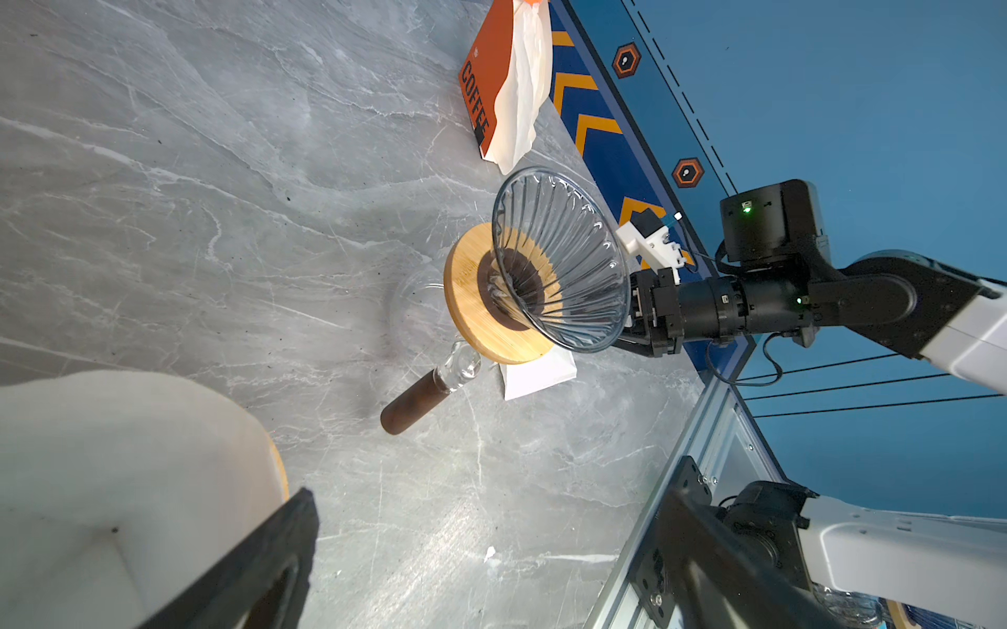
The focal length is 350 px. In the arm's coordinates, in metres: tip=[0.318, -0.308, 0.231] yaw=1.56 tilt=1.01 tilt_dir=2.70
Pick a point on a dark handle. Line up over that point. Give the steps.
Dark handle: pixel (417, 400)
Where the gripper would land: (323, 488)
Error right in the image: about 0.039 m
Error up in the image: about 0.052 m
Image right, in the arm's axes = (cos(yaw), sin(yaw)) = (cos(1.56), sin(1.56)) = (0.011, 1.000)
Image up, in the arm's axes = (-sin(yaw), cos(yaw)) = (-1.000, 0.011)
Move = error right * image right + error up * image up = 0.039 * (0.011, 1.000) + 0.052 * (-1.000, 0.011) = (-0.052, 0.040) m
Target = tip + move = (0.318, -0.308) + (-0.052, 0.040) = (0.266, -0.268) m
Length of the move = sqrt((-0.052)^2 + 0.040^2) = 0.066 m
Lined up already (within 0.02 m)? 0.066 >= 0.02, so no
